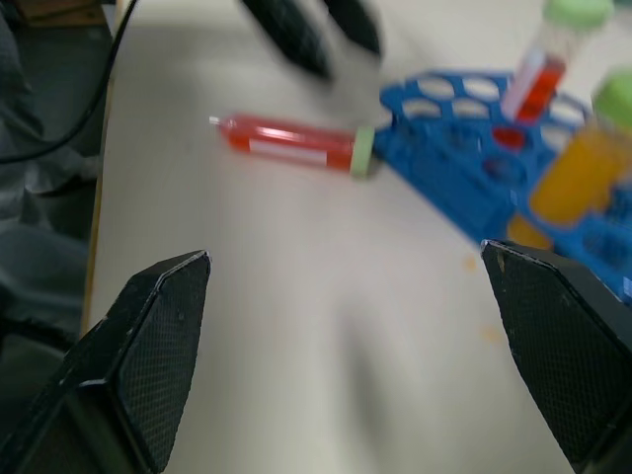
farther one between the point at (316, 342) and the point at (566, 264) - The point at (316, 342).
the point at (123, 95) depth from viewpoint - 32.3 centimetres.
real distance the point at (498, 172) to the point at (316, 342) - 15.4 centimetres.
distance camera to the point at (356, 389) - 19.1 centimetres.
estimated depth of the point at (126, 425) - 5.7 centimetres.
